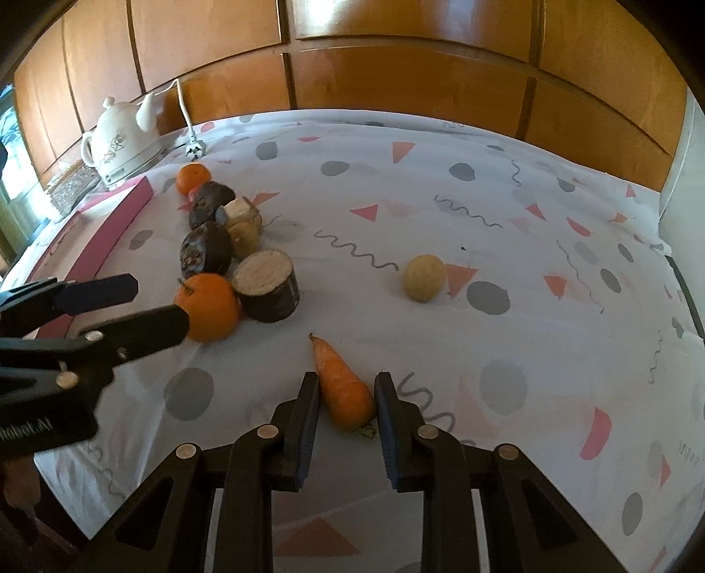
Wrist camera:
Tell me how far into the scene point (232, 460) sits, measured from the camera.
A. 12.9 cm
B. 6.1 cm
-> B.
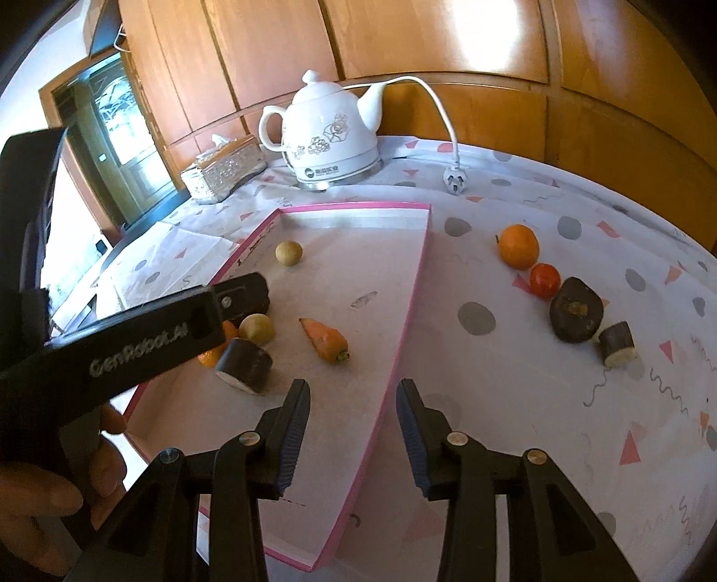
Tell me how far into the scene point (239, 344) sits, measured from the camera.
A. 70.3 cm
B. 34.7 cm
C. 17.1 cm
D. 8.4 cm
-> C.
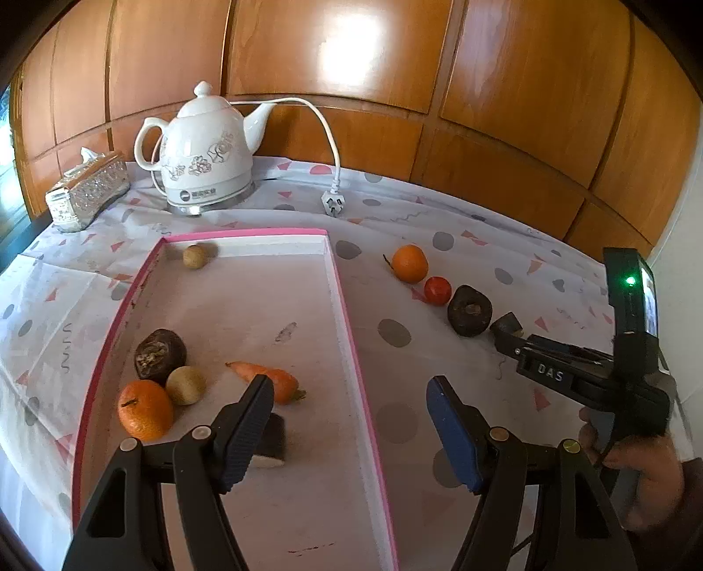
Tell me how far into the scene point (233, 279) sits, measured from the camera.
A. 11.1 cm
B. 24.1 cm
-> B.
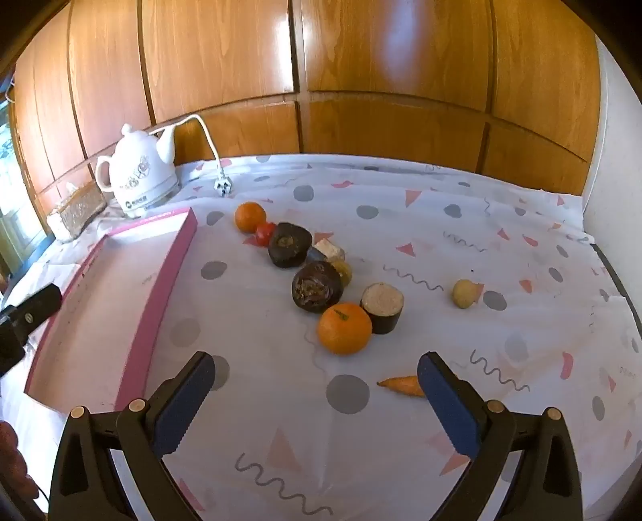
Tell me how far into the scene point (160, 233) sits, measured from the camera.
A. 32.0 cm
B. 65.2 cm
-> A.
